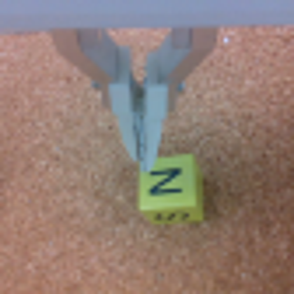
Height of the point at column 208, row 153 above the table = 0 inches
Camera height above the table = 9 inches
